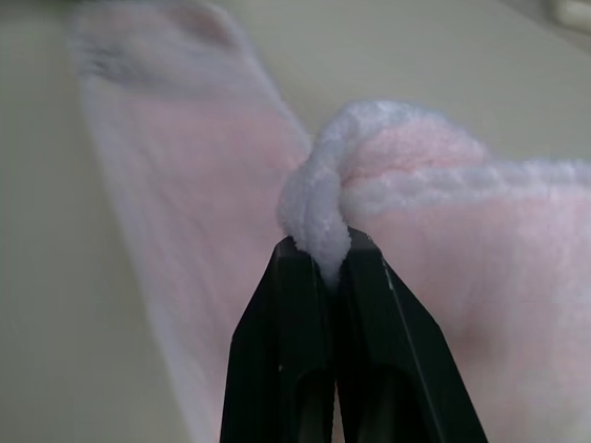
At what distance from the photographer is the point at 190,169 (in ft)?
0.76

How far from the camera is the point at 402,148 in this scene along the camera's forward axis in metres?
0.10

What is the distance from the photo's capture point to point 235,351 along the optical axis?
0.06 m

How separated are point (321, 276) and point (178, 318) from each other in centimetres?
12.2

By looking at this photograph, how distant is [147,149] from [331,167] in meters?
0.18

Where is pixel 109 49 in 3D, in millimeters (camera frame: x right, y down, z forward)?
(-133, -123, 290)

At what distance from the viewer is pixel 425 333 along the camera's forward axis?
6.4cm

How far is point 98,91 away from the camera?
0.852 feet

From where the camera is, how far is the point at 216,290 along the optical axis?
0.615 feet

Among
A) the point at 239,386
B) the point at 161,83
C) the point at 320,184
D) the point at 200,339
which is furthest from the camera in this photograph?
the point at 161,83

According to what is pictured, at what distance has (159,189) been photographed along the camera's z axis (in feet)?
0.71

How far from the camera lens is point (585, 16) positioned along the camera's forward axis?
0.44m

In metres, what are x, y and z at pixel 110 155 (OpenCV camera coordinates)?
(-0.103, -0.037, 0.228)

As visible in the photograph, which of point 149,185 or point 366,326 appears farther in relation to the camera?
point 149,185

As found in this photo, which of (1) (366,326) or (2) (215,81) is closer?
(1) (366,326)

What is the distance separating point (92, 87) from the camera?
261 millimetres

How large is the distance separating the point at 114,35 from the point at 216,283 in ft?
0.74

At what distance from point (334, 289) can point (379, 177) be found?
40mm

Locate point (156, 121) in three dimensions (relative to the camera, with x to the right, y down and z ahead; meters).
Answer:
(-0.085, -0.061, 0.250)

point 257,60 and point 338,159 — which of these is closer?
point 338,159

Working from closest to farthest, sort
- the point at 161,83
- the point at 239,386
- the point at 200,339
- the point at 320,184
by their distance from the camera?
1. the point at 239,386
2. the point at 320,184
3. the point at 200,339
4. the point at 161,83

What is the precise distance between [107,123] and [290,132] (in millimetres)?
111
